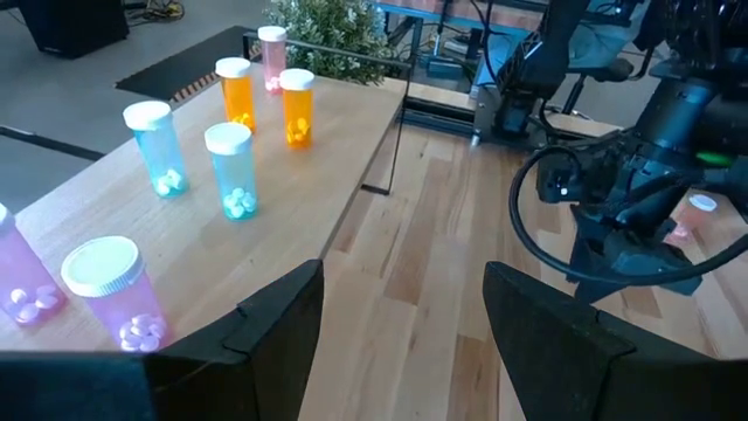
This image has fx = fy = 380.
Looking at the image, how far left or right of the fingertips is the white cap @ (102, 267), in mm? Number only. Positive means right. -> -119
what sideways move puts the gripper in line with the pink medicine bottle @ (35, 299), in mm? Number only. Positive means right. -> -183
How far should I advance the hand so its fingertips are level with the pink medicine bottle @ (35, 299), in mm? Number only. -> 66
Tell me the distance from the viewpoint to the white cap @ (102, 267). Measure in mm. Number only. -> 148
